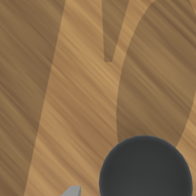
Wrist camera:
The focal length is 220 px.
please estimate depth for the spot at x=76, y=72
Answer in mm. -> The depth is 127 millimetres.
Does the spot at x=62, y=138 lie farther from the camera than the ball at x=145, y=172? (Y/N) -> Y
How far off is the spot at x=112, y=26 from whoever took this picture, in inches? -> About 4.9 inches.
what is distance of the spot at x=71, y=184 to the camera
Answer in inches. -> I'd estimate 4.9 inches.
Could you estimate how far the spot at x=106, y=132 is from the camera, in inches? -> 4.9 inches or so.
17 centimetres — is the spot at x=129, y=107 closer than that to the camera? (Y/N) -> Y
